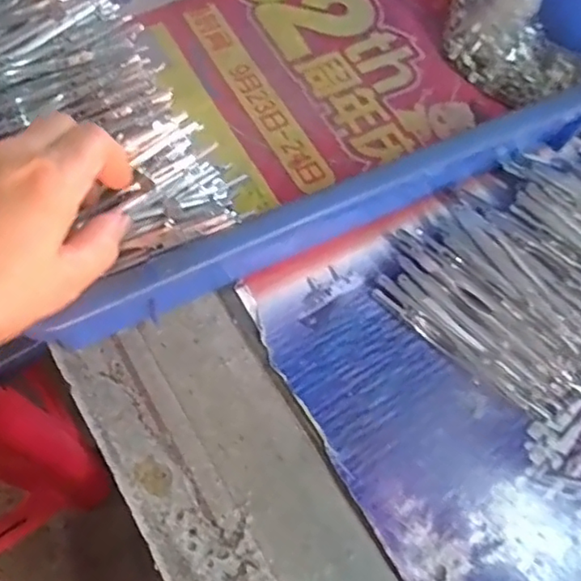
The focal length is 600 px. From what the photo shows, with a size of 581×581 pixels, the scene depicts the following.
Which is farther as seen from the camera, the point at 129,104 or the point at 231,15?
the point at 231,15

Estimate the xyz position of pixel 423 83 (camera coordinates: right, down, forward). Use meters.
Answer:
(0.092, -0.148, 0.454)

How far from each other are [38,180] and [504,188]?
315 mm

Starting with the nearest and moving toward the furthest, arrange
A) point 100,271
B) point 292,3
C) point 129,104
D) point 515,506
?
point 100,271 → point 129,104 → point 515,506 → point 292,3

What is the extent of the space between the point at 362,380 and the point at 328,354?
2.4 cm

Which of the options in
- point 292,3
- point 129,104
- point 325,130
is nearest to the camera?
point 129,104

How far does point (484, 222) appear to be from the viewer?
391 mm

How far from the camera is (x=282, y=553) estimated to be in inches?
11.94

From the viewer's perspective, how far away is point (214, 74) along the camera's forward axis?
0.432 meters

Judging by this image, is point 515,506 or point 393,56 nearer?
point 515,506

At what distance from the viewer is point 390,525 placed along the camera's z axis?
1.042 ft

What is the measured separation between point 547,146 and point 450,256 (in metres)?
0.121

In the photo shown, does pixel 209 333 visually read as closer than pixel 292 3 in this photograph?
Yes

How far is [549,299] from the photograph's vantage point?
1.205ft

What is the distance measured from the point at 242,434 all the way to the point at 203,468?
0.029m

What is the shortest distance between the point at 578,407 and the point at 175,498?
0.767 feet

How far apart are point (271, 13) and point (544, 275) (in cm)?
27.6

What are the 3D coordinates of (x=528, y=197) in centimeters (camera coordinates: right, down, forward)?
(14.2, -5.6, 39.4)

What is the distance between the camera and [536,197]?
39.3 cm

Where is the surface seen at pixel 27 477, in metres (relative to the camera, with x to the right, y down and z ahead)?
(-0.309, 0.221, 0.658)

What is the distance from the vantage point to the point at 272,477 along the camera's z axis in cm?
32.0

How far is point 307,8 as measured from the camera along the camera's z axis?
0.474 meters

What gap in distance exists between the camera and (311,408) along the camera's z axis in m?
0.338
